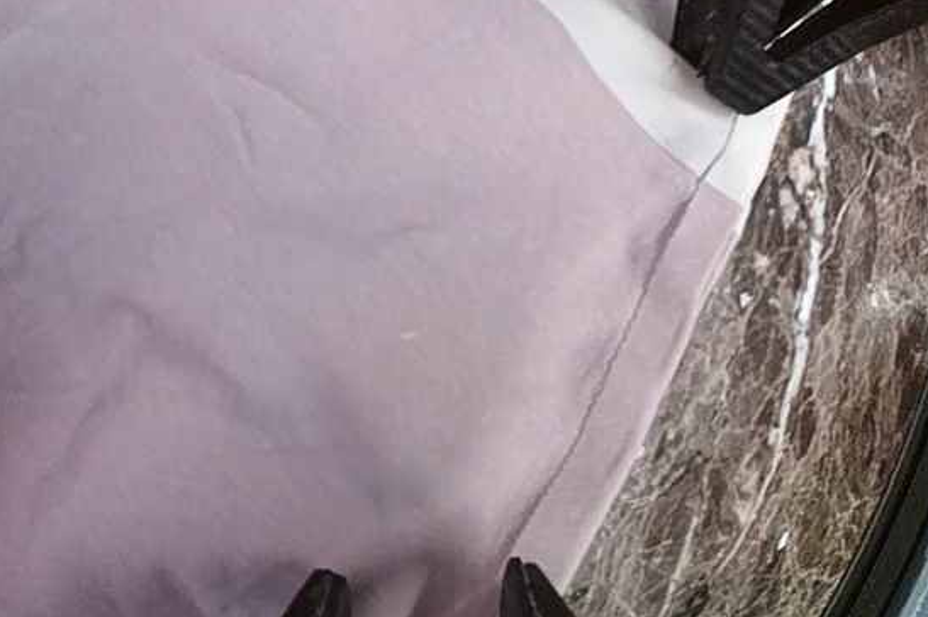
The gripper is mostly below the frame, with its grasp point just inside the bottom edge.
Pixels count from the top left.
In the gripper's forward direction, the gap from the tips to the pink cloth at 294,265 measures 35mm.
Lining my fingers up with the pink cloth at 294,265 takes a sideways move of 24mm left.
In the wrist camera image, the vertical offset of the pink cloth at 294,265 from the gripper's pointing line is 47mm up.
